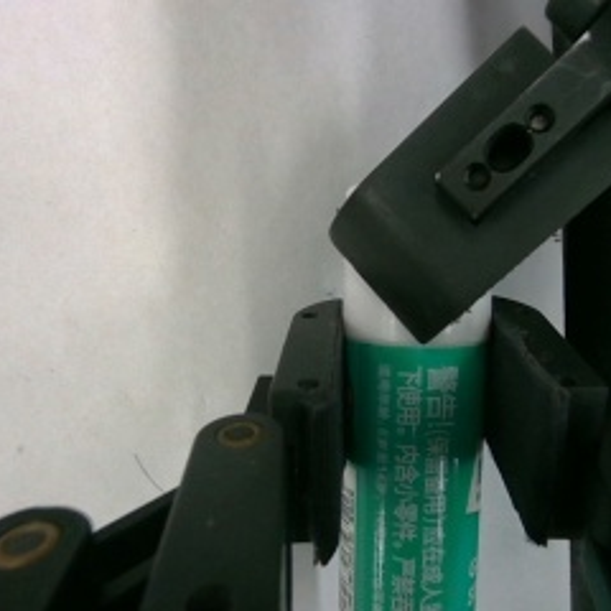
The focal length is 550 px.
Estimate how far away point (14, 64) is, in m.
0.13
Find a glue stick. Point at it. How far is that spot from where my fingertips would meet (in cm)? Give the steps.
Where the fingertips would meet: pixel (413, 342), depth ≈ 11.4 cm
Glue stick: pixel (408, 512), depth ≈ 8.4 cm
Ahead = object depth - fingertip depth = 8.4 - 11.4 = -3.0 cm
Right of the fingertips ≈ -0.3 cm
Down from the fingertips ≈ 2.4 cm
Distance = √(ahead² + right² + down²) = √((-3.0)² + (-0.3)² + 2.4²) = 3.9 cm
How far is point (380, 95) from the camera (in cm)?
15.1
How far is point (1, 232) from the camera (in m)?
0.13
